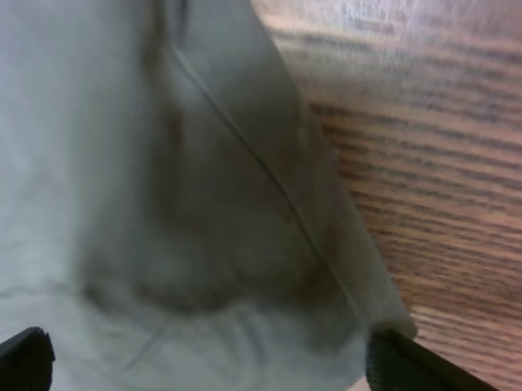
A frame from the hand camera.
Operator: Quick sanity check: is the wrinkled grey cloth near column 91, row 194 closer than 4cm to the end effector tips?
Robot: No
